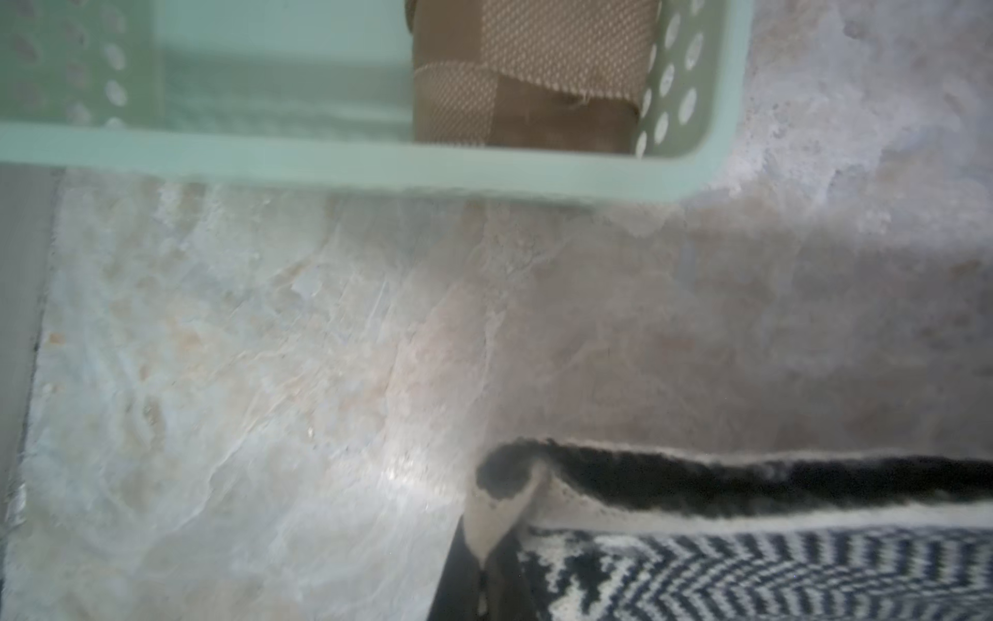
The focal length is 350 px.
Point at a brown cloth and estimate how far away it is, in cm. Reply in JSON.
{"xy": [529, 72], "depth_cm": 12.2}
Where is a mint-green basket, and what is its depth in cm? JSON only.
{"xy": [260, 91], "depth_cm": 18.0}
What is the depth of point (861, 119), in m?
0.166
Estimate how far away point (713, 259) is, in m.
0.176
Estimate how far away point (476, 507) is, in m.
0.093
